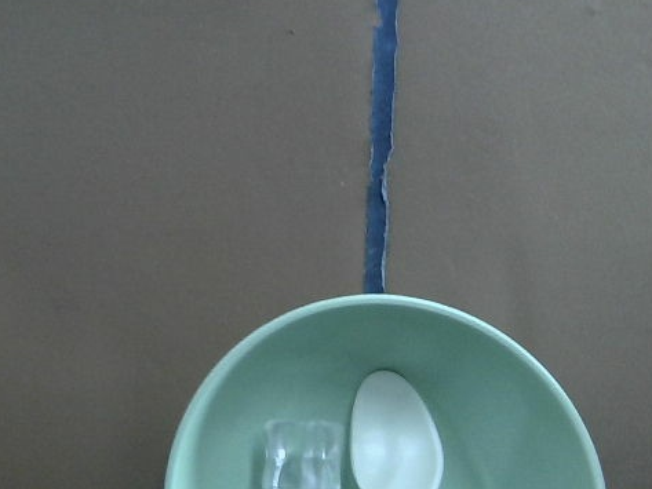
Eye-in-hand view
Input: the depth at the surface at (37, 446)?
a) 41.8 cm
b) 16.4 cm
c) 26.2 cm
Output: c
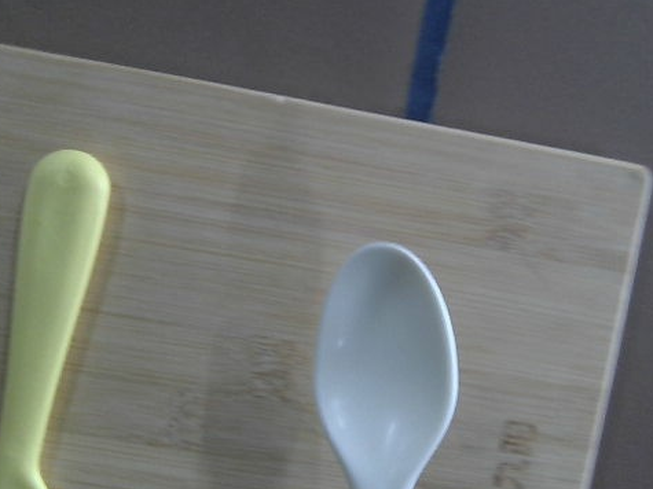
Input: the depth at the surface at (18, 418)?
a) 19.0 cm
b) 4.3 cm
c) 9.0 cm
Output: a
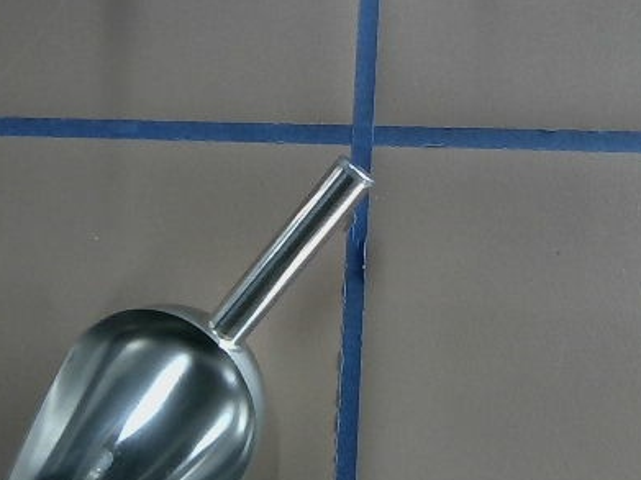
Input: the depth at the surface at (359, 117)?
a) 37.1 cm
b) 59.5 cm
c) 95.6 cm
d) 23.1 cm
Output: a
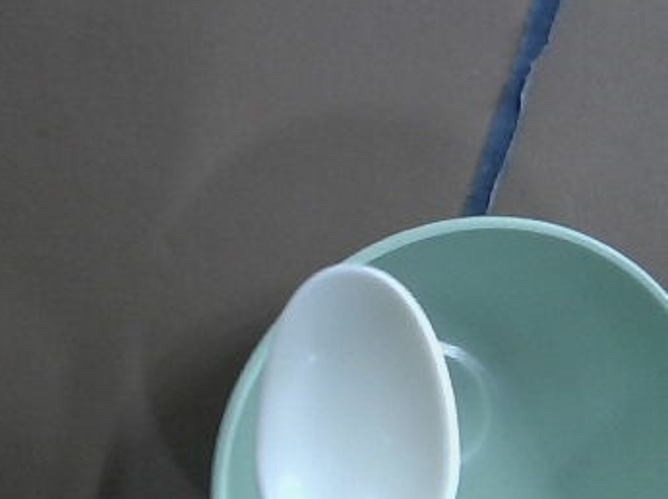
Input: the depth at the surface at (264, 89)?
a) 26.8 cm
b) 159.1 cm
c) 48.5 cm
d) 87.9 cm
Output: a
